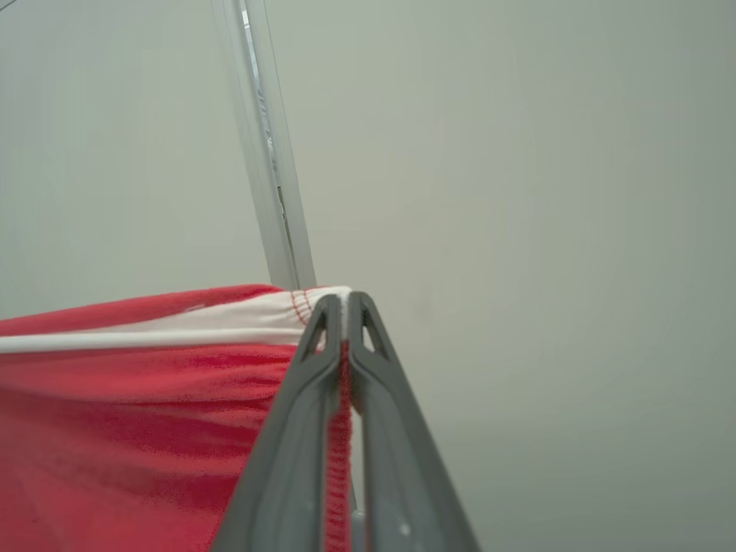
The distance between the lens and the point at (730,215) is 41.5 cm.
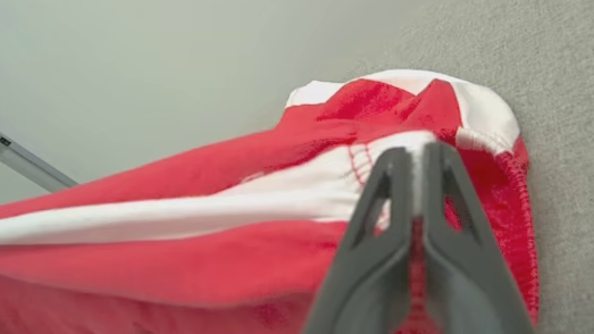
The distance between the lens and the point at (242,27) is 89.8 cm.
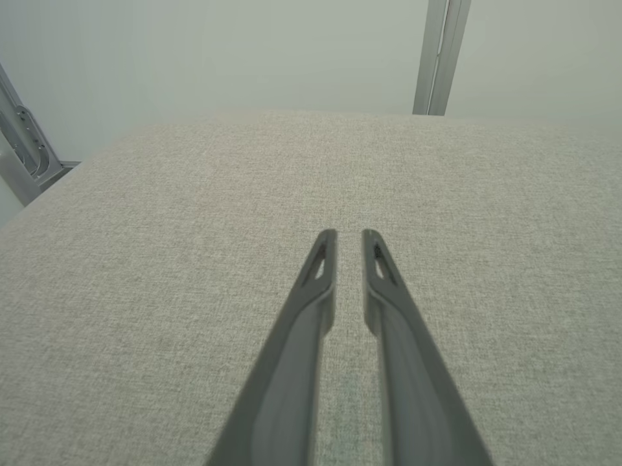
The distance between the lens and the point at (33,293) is 21.0 cm.
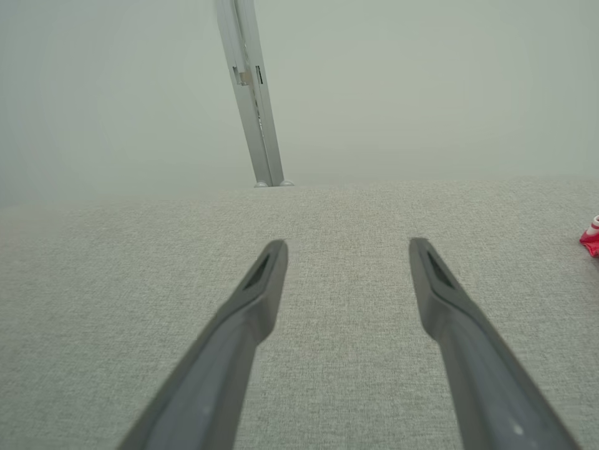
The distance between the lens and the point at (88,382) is 22.3 cm.
